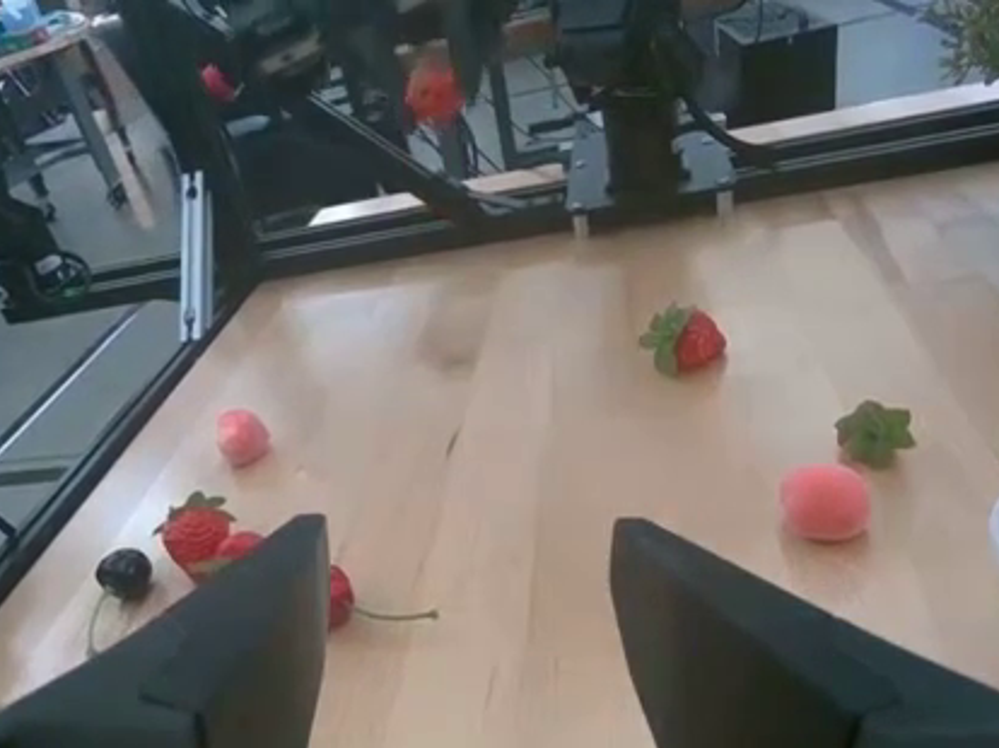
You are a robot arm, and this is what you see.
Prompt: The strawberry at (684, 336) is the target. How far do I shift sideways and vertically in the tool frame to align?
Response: Right by 14.0 cm; down by 4.3 cm

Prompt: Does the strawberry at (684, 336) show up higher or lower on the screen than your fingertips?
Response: Higher

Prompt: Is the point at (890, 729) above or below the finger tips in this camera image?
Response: Below

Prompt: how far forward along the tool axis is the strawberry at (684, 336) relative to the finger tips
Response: 31.7 cm

